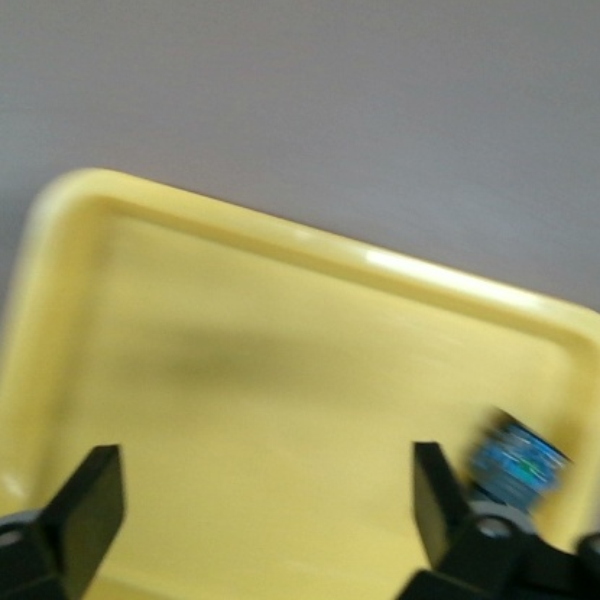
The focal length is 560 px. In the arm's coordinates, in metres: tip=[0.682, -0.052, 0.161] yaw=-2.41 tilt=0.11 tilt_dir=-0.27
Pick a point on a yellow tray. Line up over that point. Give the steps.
Yellow tray: pixel (266, 360)
Where the gripper would land: (299, 350)
Gap right in the picture ≈ -0.019 m
Gap up in the picture ≈ -0.006 m
Picture right, in the arm's axes = (cos(yaw), sin(yaw)) = (cos(-2.41), sin(-2.41)) = (-0.744, -0.668)
Picture up, in the arm's axes = (-sin(yaw), cos(yaw)) = (0.668, -0.744)
Move = gap right * picture right + gap up * picture up = -0.019 * (-0.744, -0.668) + (-0.006) * (0.668, -0.744) = (0.010, 0.017) m
Goal = tip + move = (0.682, -0.052) + (0.010, 0.017) = (0.692, -0.035) m
Distance to move = sqrt(0.010^2 + 0.017^2) = 0.01972 m
Already lined up (within 0.02 m)? 0.01972 < 0.02, so yes
